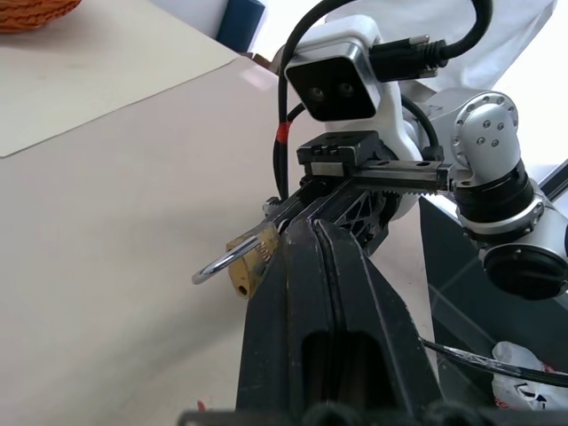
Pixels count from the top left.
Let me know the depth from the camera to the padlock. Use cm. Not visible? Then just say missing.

13.0

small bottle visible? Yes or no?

no

